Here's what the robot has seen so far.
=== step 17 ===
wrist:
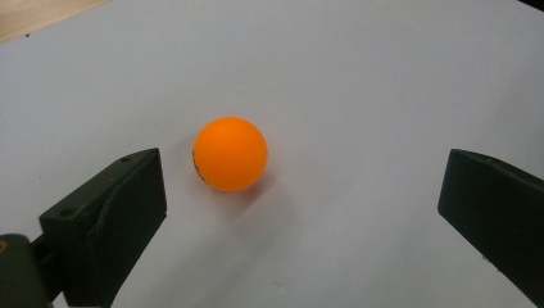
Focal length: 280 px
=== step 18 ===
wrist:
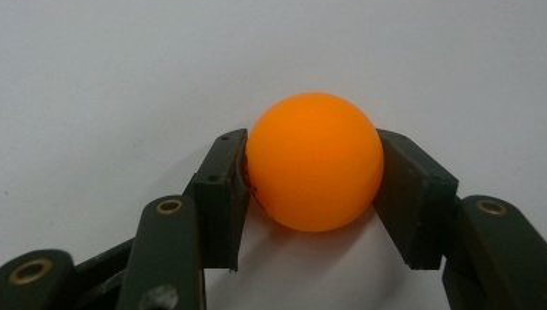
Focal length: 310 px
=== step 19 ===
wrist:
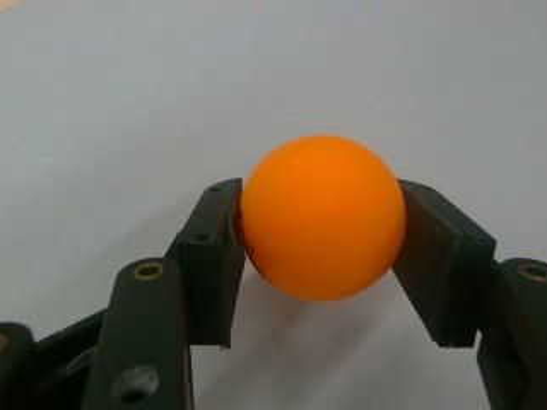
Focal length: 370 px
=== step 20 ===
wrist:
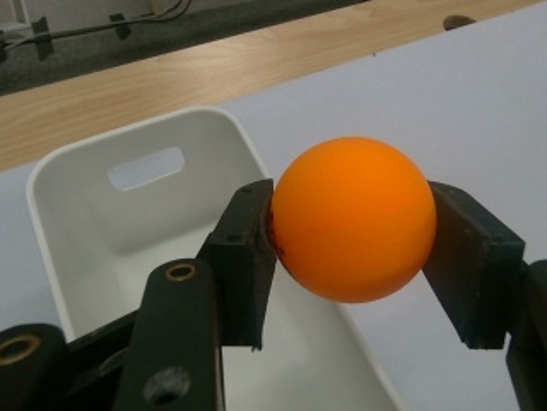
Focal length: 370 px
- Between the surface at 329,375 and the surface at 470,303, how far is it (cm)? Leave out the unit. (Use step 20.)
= 17.1
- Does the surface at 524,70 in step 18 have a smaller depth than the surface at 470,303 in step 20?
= nope
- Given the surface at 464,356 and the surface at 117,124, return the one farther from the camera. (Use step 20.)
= surface at 117,124
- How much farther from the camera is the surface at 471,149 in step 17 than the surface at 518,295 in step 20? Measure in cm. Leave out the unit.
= 13.4
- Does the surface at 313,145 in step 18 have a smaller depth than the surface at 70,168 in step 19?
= yep
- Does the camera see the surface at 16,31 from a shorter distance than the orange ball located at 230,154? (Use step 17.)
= nope
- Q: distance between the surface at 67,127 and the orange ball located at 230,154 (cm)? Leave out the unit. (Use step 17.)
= 11.6
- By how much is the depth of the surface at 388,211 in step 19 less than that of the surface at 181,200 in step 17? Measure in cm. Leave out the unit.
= 8.2
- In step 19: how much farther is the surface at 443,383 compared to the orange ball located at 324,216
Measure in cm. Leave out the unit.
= 4.0
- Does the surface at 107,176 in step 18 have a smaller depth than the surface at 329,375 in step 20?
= yep
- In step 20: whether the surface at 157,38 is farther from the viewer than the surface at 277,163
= yep
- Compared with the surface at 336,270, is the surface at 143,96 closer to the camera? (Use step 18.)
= nope
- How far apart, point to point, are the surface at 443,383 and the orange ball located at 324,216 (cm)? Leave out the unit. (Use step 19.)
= 7.9
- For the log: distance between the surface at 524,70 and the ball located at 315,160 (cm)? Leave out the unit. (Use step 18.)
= 12.6
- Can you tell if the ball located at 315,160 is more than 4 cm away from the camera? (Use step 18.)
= yep
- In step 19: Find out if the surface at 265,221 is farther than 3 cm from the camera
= yep
